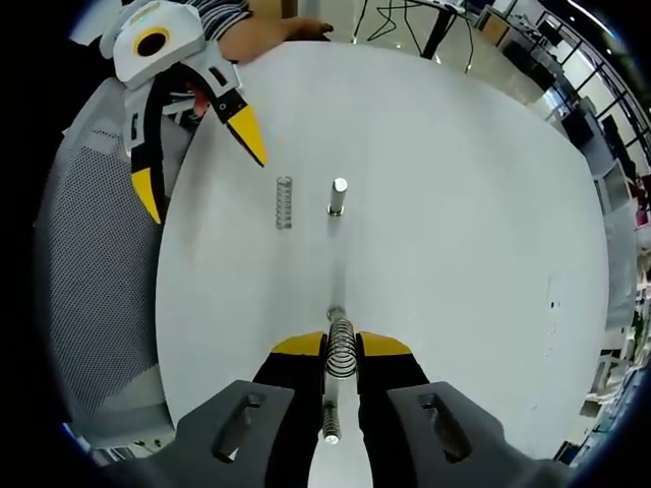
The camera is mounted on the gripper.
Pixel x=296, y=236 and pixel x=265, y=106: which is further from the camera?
Pixel x=265, y=106
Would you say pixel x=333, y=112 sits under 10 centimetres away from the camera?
No
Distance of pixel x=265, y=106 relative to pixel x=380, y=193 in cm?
20 centimetres
